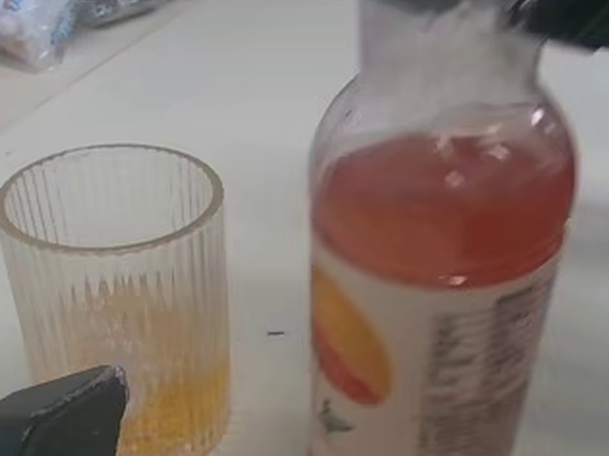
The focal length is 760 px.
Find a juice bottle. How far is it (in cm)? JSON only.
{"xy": [441, 157], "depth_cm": 16.0}
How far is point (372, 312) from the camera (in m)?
0.177
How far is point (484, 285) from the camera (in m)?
0.170
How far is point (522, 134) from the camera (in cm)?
16.1
